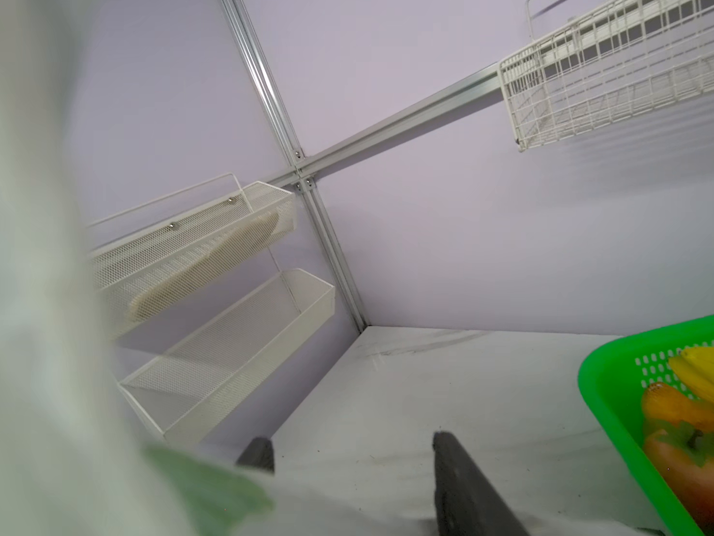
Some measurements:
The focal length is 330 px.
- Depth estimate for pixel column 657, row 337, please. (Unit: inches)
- About 13.3 in
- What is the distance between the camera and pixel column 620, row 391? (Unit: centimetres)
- About 33.6 cm
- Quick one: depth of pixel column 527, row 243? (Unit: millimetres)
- About 527 mm
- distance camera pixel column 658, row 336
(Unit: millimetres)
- About 337 mm
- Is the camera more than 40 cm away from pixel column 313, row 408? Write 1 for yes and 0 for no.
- 1
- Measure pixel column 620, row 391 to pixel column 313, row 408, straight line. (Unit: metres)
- About 0.473 m
